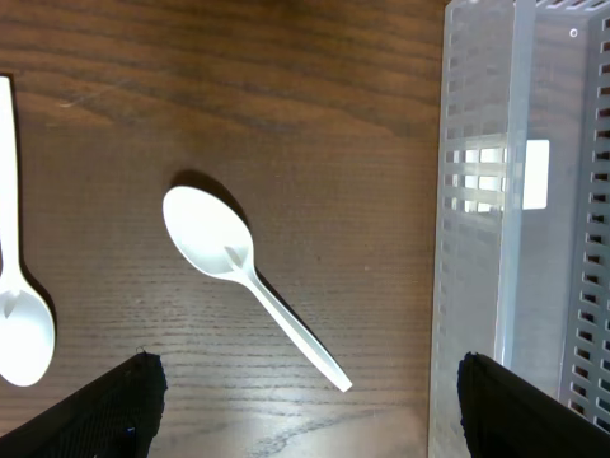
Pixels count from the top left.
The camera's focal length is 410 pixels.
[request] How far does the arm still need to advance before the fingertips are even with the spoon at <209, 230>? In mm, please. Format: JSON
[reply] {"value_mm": 140}
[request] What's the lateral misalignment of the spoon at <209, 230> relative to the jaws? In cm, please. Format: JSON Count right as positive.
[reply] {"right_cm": -5.5}
